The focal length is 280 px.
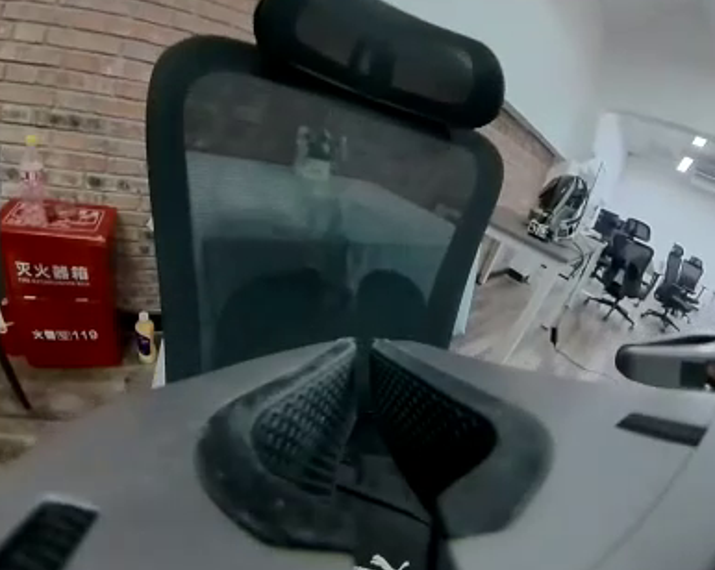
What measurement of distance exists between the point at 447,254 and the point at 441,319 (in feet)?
0.365

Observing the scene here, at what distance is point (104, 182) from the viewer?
635 mm

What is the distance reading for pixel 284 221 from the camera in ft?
0.994

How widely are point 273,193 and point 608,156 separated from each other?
437.3 cm

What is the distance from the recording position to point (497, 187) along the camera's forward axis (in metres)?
0.421

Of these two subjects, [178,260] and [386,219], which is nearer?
[178,260]

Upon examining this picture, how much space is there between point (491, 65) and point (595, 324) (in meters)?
3.078

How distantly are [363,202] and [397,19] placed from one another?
0.246 metres

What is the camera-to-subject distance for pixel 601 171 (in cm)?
253.0

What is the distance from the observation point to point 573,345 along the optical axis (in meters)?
1.939

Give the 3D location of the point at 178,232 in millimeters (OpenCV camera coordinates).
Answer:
(-181, -45, 253)

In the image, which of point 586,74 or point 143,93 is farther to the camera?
point 586,74

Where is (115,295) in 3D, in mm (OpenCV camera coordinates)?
(-845, 85, 833)

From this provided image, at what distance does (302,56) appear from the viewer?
0.748 feet

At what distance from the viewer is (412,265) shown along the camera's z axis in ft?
1.330

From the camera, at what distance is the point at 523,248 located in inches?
45.70

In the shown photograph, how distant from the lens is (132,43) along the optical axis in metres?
0.444

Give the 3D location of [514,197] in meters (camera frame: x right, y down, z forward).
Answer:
(1.341, -0.691, 2.102)

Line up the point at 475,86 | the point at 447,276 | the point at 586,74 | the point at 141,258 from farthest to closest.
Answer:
the point at 586,74 > the point at 141,258 > the point at 447,276 > the point at 475,86

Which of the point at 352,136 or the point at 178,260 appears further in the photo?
the point at 352,136

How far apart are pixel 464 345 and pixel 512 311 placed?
2.767ft

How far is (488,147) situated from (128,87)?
3.035 ft

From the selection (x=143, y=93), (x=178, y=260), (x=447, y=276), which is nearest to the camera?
(x=178, y=260)
